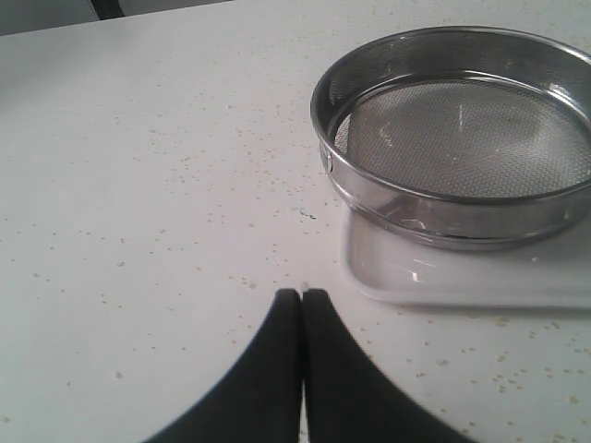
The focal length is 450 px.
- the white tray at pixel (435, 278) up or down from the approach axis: down
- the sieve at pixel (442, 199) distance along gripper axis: 13 cm
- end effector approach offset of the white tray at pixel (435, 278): 14 cm
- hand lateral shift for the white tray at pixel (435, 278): 8 cm to the right
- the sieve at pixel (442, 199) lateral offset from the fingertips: 8 cm to the right
